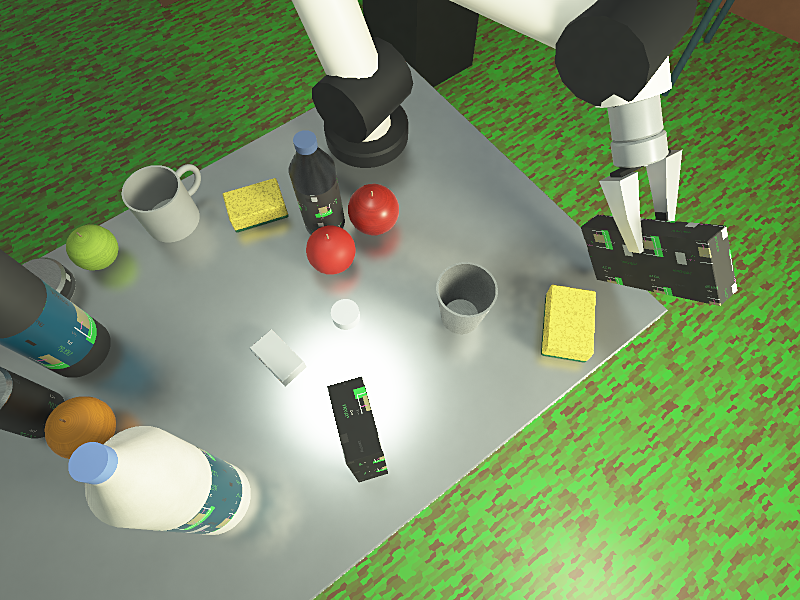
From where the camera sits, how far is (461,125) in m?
0.96

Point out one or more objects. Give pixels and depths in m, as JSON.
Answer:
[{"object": "box", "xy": [357, 429], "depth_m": 0.563}, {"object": "bottle", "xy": [160, 483], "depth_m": 0.467}]

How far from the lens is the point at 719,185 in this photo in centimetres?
197.2

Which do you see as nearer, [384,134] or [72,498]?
[72,498]

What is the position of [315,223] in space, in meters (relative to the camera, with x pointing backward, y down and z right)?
(-0.822, -0.116, -0.128)

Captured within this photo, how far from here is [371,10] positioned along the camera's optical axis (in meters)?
2.06

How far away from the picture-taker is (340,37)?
749mm

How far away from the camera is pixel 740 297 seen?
5.847 ft

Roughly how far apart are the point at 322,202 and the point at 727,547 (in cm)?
146.3

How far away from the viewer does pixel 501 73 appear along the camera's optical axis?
2217 mm

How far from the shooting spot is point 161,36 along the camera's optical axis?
7.640ft

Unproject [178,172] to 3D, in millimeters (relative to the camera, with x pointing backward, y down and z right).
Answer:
(-828, -195, -339)

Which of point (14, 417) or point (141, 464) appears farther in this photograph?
point (14, 417)

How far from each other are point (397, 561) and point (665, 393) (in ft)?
3.07

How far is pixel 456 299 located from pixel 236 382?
339 millimetres

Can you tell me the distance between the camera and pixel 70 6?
7.925ft

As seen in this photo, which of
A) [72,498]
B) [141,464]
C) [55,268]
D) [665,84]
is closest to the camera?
[141,464]

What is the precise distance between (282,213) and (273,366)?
0.26 meters
